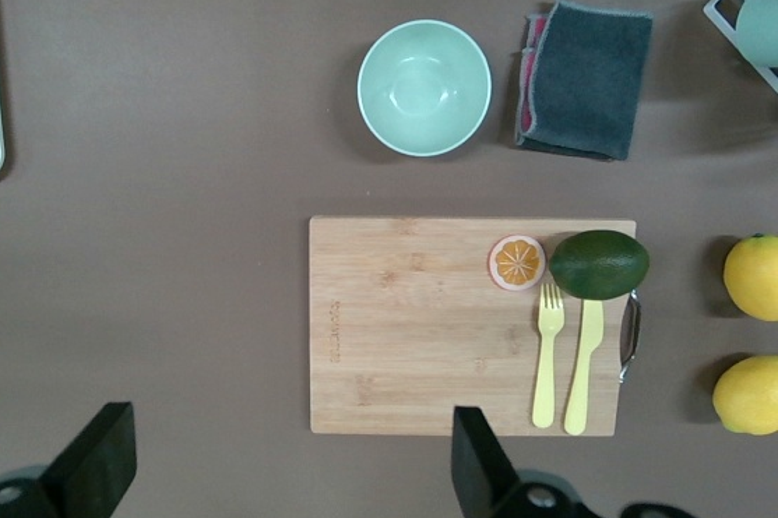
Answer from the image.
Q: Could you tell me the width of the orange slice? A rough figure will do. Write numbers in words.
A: two inches
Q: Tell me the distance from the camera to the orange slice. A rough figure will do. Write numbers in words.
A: twenty-one inches
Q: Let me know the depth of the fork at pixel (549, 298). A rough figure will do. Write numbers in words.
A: twenty-two inches
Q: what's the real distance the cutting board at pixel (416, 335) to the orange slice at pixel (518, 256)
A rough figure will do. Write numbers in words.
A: five inches
